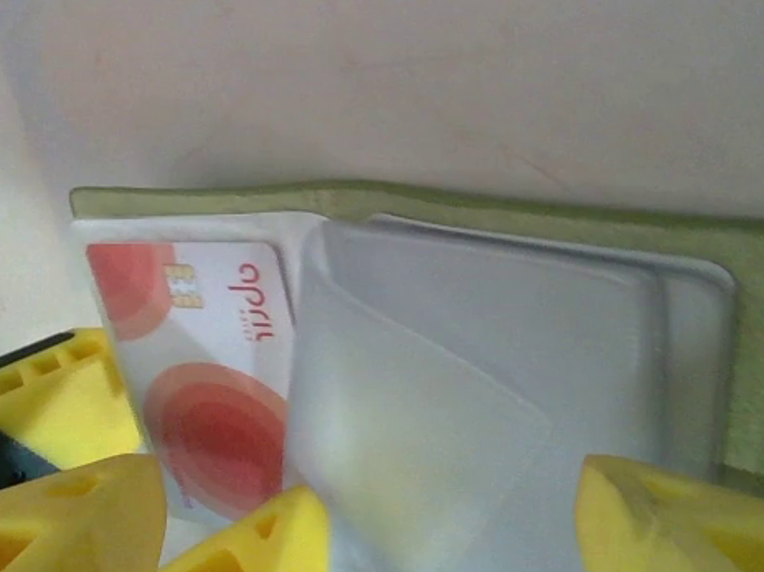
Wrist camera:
* **left or right the holder located at (761, 355):** right
